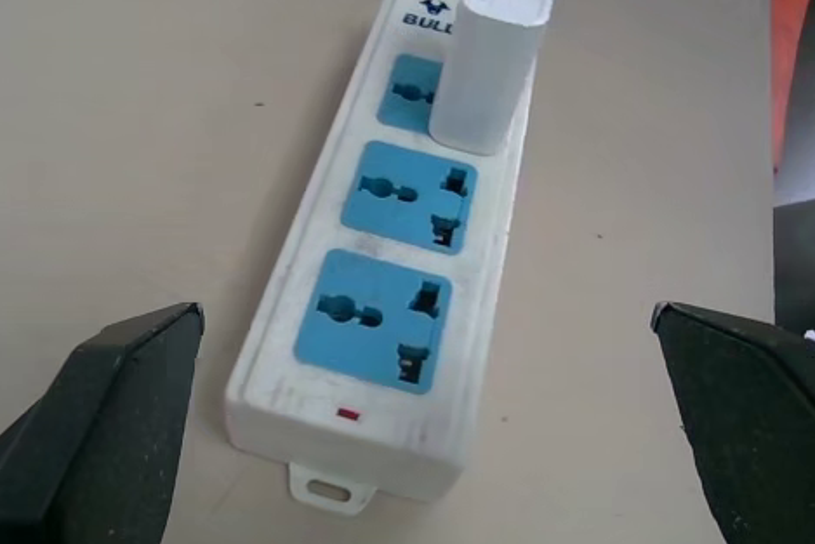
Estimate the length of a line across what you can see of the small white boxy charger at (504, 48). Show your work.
Actual size ~ 2.1 cm
Endpoints: (454, 34), (534, 57)
Apparent size = sqrt((534 - 454)**2 + (57 - 34)**2) = 83 px
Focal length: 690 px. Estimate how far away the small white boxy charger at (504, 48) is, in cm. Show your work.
Distance = focal length * actual size / apparent size = 690 * 2.1 / 83 = 17.5 cm
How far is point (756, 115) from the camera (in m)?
0.28
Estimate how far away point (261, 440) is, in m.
0.17
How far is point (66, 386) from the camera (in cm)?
7.2
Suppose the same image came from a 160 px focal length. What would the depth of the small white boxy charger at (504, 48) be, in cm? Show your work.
Distance = focal length * actual size / apparent size = 160 * 2.1 / 83 = 4.0 cm
